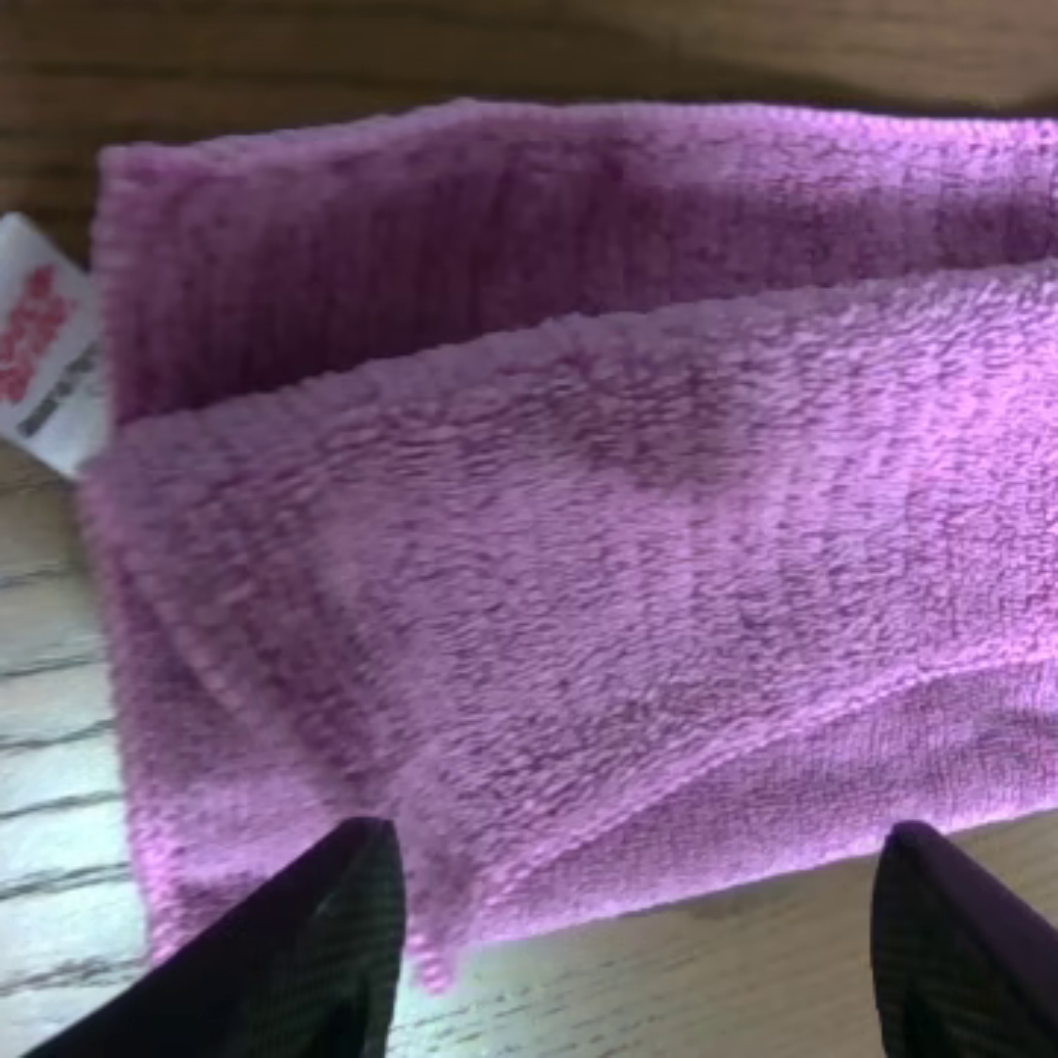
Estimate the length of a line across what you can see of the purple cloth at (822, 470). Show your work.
Actual span ≈ 11.9 cm
Edges: (822, 116), (822, 859)
Span in pixels = 859 - 116 = 743 px
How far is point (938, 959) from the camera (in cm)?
7.6
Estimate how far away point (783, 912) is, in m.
0.179
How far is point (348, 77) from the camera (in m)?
0.120
